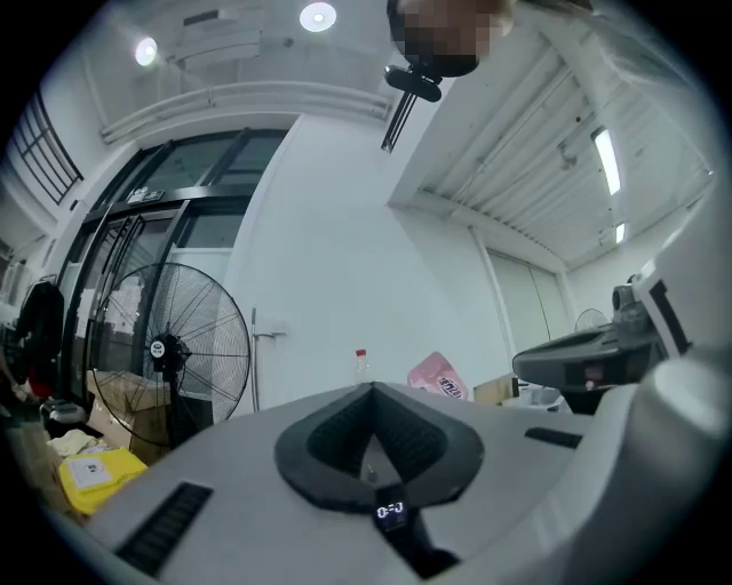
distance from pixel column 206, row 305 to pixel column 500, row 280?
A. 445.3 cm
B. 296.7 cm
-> B
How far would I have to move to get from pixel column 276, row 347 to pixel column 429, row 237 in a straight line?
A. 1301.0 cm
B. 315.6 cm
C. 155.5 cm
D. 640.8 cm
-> C
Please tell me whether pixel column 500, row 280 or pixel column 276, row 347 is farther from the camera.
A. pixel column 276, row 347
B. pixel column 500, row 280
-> B
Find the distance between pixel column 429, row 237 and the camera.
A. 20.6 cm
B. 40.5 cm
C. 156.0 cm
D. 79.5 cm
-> C
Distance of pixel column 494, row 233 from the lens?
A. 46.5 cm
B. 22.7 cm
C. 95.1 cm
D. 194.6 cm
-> D
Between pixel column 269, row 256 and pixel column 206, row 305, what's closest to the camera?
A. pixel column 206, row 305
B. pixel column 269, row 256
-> A
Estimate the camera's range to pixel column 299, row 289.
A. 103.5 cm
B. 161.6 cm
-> A
